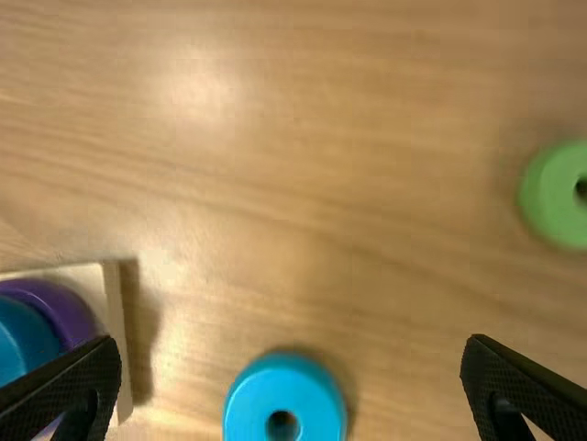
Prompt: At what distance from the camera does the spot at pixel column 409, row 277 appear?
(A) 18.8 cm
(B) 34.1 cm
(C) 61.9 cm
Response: (A)

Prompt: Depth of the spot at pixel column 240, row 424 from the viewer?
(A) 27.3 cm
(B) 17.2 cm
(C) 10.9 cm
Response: (B)

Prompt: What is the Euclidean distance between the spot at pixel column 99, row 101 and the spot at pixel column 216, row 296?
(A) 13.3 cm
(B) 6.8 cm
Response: (A)

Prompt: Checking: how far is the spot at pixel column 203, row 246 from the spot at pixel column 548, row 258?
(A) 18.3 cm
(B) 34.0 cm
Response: (A)

